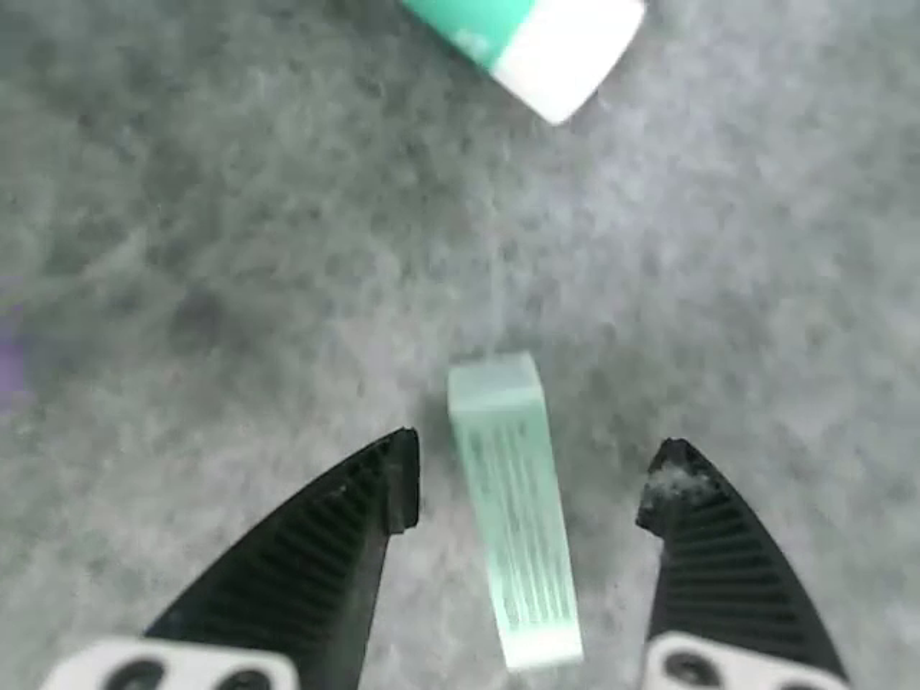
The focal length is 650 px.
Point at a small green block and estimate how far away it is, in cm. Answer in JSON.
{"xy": [516, 577], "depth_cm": 12.6}
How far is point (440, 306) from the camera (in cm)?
11.9
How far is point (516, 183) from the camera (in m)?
0.113
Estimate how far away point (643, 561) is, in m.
0.137
